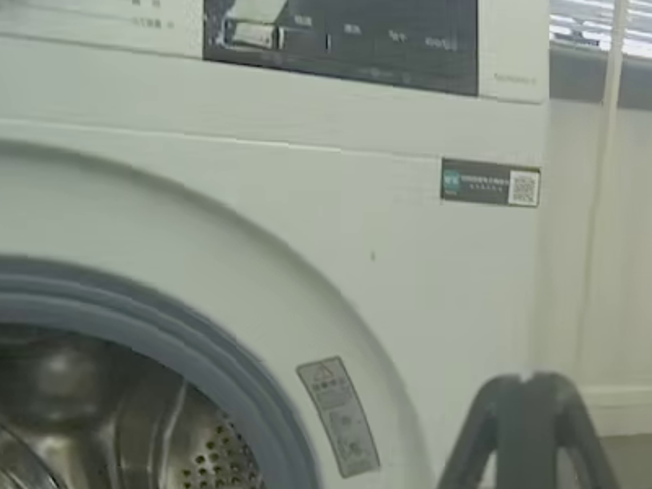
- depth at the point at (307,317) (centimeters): 46.4
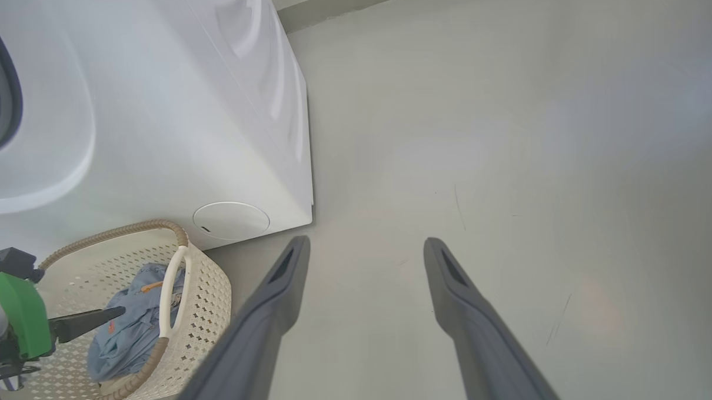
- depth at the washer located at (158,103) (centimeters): 25.8
